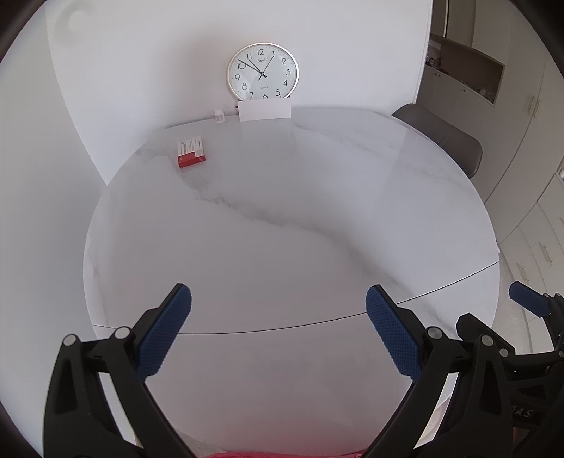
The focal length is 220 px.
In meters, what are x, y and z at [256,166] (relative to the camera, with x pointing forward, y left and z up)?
(0.548, 0.056, 0.167)

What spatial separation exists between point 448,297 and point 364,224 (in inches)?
9.46

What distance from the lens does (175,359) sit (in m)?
0.28

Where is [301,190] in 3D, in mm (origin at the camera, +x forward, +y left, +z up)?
(490, -54, 93)

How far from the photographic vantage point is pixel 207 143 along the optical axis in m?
0.64

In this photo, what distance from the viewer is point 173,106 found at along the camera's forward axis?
2.206 feet

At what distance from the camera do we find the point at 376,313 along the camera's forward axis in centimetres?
9.4

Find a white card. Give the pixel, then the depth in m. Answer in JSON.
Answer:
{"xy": [264, 110], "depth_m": 0.689}

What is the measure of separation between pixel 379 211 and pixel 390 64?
713mm

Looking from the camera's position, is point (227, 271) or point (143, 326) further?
point (227, 271)

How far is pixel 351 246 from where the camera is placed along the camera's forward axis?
39.8 cm

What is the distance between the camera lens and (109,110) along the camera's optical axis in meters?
0.58

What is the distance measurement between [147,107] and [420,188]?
3.225ft

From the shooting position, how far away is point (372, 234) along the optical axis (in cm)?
41.3

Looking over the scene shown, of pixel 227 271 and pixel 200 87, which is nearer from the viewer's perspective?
pixel 227 271

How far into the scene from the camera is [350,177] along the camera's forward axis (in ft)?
1.70

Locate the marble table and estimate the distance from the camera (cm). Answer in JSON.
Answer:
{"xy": [300, 218], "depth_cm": 44.0}

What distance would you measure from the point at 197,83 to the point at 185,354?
0.82 metres

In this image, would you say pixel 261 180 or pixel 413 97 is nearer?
pixel 261 180
